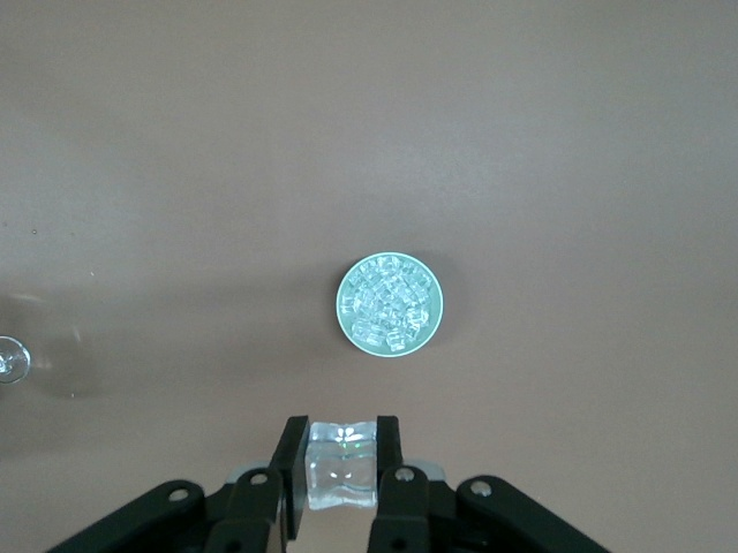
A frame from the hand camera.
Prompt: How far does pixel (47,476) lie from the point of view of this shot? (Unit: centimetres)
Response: Around 65 cm.

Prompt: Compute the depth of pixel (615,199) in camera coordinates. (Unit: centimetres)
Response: Looks like 60 cm.

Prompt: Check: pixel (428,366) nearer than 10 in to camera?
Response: no

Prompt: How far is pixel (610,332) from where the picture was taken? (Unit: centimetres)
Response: Roughly 62 cm from the viewpoint.

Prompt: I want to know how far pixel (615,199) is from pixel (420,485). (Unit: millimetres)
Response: Just about 599 mm.

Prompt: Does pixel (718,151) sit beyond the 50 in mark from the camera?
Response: no

